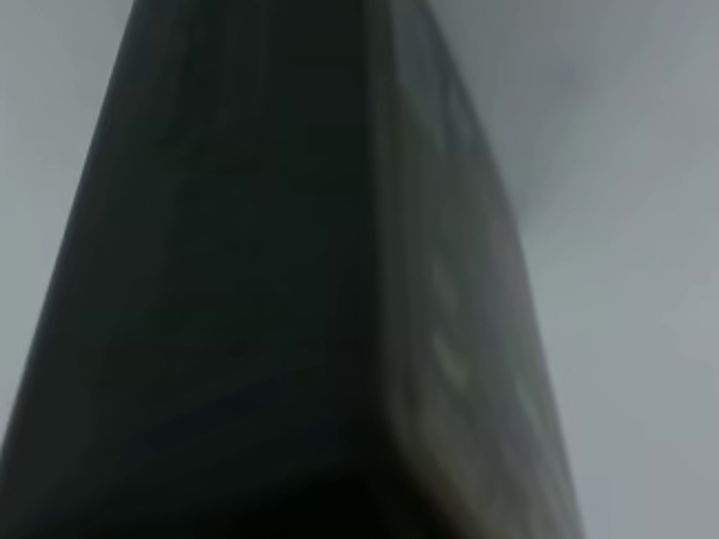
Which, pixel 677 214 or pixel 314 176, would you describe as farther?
pixel 677 214

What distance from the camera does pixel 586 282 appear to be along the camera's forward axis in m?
0.210

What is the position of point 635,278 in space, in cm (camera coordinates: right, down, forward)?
(4.2, 0.1, 21.0)

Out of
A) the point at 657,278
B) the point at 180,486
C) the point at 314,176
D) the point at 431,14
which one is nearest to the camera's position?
the point at 180,486

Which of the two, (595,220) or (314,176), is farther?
(595,220)

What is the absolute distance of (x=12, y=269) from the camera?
0.206m

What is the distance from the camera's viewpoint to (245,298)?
0.106 meters

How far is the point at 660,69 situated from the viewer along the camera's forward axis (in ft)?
0.619

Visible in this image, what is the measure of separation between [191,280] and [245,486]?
0.026 metres

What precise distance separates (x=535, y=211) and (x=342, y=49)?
0.075 m

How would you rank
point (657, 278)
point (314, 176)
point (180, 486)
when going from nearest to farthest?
point (180, 486)
point (314, 176)
point (657, 278)

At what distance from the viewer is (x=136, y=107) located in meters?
0.144

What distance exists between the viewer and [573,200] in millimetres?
201

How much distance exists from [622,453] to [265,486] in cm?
15.1

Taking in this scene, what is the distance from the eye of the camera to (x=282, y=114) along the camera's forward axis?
0.418 ft

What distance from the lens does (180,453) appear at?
0.309ft

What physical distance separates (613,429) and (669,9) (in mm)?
76

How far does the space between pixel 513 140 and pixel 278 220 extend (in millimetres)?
88

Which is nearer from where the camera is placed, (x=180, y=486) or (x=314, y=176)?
(x=180, y=486)

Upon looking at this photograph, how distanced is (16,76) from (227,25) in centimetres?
4.9

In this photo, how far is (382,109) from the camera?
12.4cm

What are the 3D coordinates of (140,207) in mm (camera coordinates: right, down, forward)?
(-20, -6, 124)

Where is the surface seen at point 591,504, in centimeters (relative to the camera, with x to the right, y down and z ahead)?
(4.0, 4.1, 23.8)
